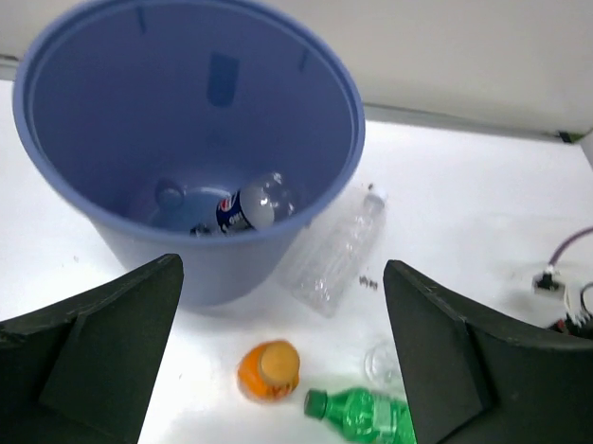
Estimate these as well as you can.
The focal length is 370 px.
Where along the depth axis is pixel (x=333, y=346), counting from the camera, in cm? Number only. 48.2
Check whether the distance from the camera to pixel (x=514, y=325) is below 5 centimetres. no
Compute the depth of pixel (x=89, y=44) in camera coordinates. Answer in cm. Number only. 29.3
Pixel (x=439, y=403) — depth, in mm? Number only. 92
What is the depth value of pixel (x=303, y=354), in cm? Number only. 46.9
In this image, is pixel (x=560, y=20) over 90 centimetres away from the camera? no
